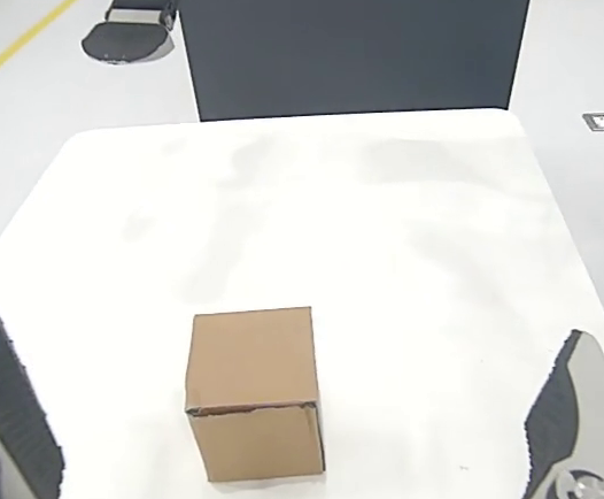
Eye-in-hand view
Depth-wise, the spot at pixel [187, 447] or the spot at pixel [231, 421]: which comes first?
the spot at pixel [231, 421]
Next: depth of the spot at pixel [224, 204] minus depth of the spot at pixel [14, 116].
-180.2 cm
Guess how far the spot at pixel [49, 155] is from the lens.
213.7 cm
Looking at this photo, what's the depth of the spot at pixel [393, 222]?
56.8 cm
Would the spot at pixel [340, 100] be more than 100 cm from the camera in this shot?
yep
